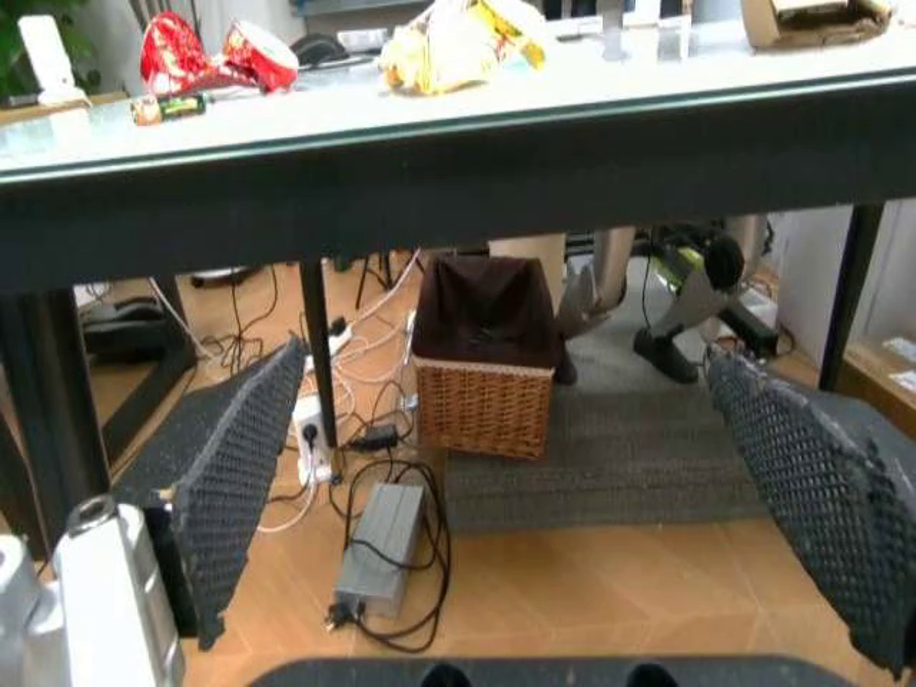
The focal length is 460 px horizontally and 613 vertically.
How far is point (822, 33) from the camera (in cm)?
25.9
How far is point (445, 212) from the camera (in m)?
0.21
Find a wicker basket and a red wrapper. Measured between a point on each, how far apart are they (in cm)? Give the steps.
Wicker basket: pixel (487, 372), depth ≈ 99.8 cm
Red wrapper: pixel (175, 55), depth ≈ 37.9 cm
Difference across the image ≈ 37.9 cm
Depth difference = 99.8 - 37.9 = 61.9 cm
Straight-line distance = √(difference across the image² + depth difference²) = √(37.9² + 61.9²) = 72.6 cm
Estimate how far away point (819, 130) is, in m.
0.19
